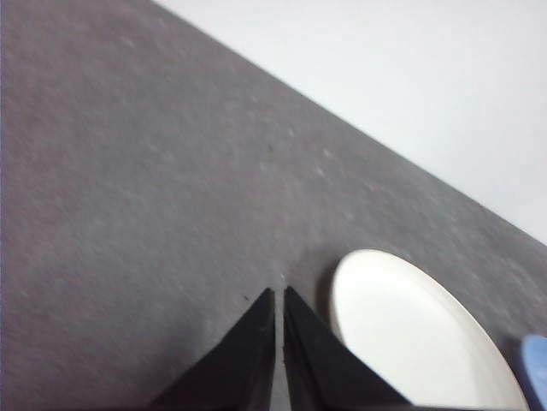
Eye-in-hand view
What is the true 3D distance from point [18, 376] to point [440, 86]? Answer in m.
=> Best guess: 0.722 meters.
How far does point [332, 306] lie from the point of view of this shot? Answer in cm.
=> Approximately 30.3 centimeters.
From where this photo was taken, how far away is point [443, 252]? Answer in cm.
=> 54.1 centimeters or so.
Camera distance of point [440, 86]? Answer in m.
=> Looks like 0.697 meters.
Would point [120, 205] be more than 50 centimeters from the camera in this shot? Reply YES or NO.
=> NO
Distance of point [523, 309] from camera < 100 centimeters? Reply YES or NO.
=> YES
